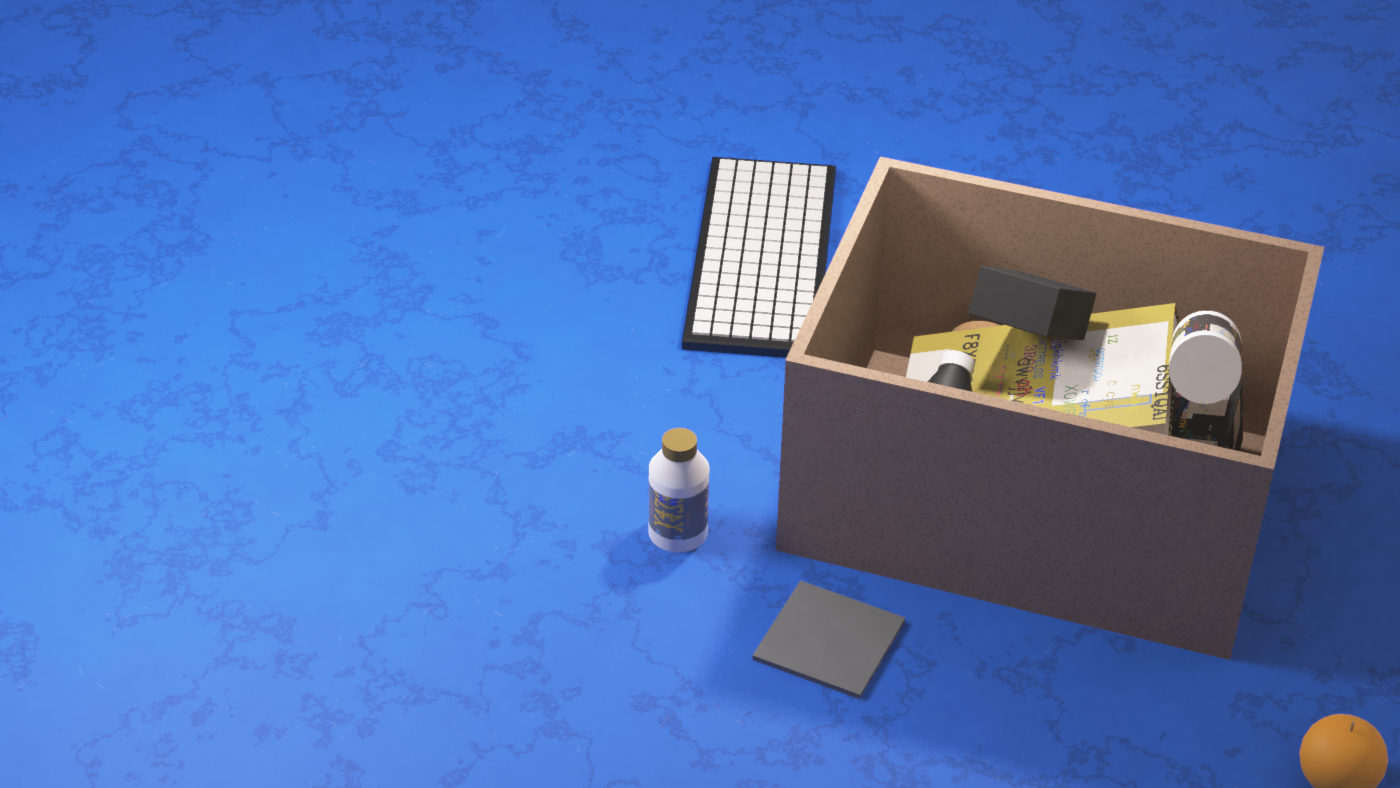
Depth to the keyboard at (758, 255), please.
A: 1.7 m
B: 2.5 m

B: 2.5 m

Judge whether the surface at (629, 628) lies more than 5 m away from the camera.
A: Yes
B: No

B: No

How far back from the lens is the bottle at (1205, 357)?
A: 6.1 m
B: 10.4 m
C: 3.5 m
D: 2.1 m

D: 2.1 m

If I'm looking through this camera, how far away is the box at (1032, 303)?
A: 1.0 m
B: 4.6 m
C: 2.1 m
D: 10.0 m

C: 2.1 m

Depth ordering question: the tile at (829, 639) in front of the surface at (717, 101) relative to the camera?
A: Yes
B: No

A: Yes

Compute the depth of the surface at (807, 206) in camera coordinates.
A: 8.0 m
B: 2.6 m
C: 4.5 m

B: 2.6 m

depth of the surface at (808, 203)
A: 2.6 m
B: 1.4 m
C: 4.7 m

A: 2.6 m

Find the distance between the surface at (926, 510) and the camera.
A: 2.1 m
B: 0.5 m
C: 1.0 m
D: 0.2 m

A: 2.1 m

